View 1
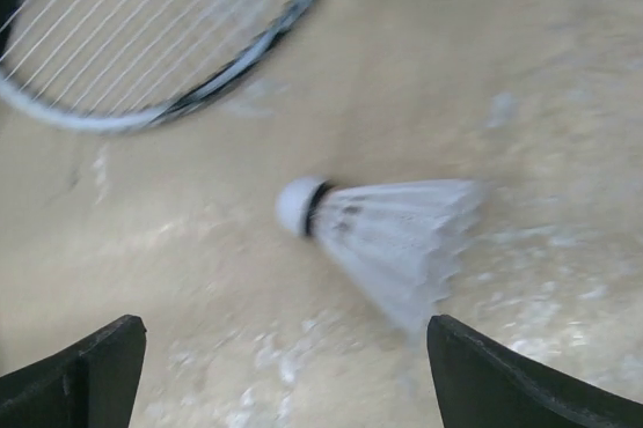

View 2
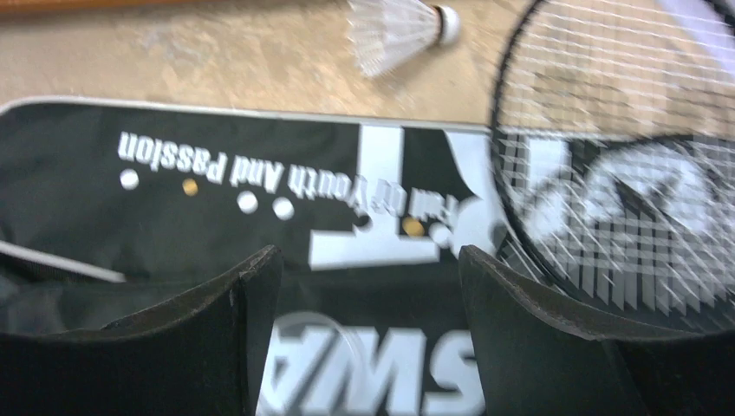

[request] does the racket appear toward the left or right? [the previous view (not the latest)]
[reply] Left
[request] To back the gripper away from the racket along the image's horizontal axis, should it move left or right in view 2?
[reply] Left
